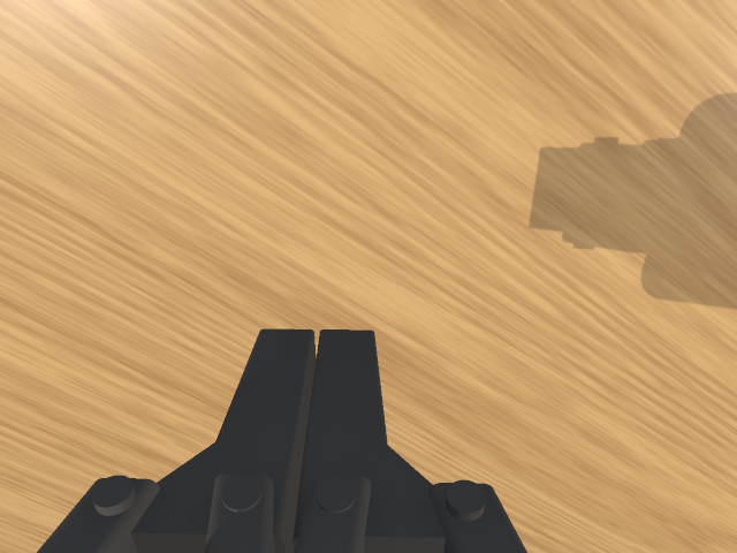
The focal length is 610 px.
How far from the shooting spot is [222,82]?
6.78 inches

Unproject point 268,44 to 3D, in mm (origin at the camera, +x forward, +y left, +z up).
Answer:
(166, 27, 63)

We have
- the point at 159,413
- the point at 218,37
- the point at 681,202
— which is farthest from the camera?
the point at 159,413

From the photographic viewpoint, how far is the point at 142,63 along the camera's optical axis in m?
0.170

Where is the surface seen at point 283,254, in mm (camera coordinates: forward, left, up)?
(204, 28, 7)

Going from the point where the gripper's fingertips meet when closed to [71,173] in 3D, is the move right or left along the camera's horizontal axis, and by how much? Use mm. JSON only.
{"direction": "left", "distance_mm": 84}

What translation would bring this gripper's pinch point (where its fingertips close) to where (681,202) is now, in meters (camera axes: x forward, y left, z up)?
(0.077, -0.103, 0.041)

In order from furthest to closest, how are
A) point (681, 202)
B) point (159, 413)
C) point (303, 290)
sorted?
point (159, 413)
point (303, 290)
point (681, 202)

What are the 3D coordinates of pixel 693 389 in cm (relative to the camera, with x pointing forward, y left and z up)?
(22.8, -12.1, -4.2)

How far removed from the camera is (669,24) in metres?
0.158

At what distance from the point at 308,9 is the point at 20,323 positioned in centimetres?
15.7

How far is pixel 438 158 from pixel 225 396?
0.423ft

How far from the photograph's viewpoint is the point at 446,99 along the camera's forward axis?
0.172 meters

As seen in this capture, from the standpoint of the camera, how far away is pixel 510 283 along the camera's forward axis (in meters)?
0.206

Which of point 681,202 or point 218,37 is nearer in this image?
point 218,37

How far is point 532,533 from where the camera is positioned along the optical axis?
0.283 meters

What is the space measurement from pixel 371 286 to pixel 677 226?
0.099 metres

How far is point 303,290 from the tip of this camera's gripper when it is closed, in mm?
105

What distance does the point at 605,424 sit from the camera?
9.48 inches

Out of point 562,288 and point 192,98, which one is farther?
point 562,288

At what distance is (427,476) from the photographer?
264mm

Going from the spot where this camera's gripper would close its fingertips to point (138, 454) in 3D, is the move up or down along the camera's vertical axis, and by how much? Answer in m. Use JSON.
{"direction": "down", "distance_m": 0.059}

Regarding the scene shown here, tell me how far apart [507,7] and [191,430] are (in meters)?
0.198

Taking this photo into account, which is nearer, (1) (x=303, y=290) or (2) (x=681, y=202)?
(2) (x=681, y=202)

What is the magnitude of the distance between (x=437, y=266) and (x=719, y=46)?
99mm

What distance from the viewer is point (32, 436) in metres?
0.263
